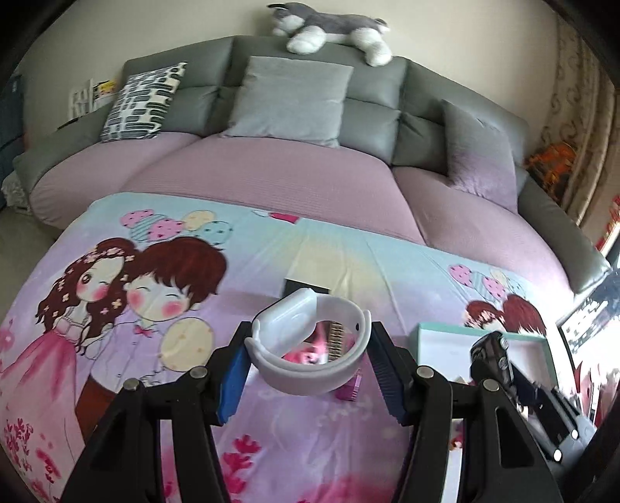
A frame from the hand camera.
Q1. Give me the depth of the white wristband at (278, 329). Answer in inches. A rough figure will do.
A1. 4

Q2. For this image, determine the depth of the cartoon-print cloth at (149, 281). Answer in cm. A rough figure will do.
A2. 26

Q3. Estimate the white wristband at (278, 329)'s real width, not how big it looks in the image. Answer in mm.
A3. 52

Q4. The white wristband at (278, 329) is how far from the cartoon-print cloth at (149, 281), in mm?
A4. 243

